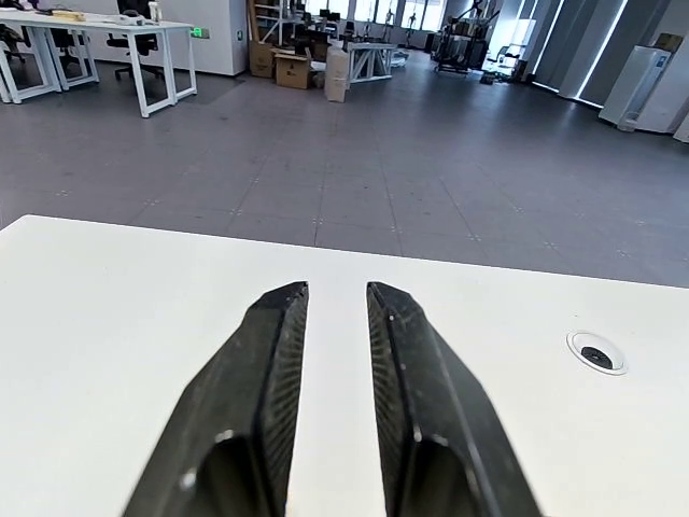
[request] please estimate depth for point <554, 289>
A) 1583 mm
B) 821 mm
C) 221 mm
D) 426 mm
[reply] D)
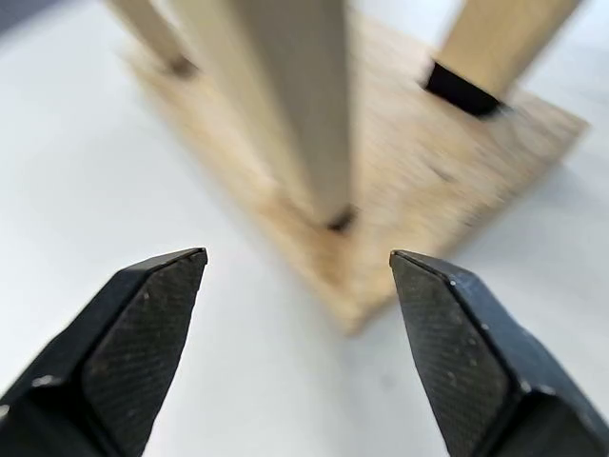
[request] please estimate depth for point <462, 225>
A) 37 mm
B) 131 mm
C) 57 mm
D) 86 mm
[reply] B)
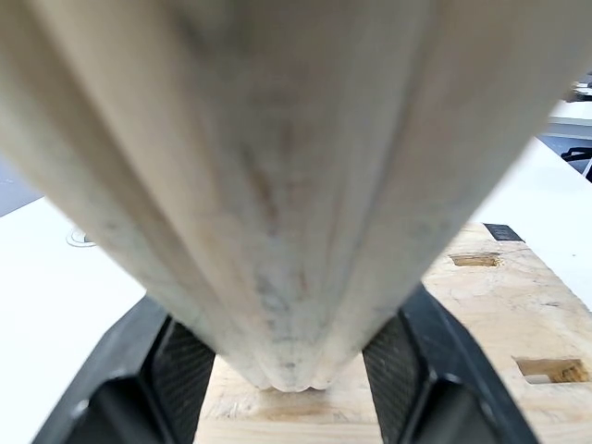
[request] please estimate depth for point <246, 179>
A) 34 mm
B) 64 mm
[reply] A)
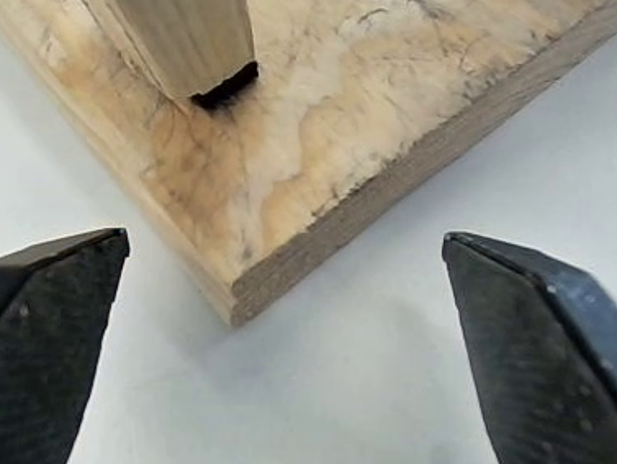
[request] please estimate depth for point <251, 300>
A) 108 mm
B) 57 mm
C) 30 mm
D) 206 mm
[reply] A)
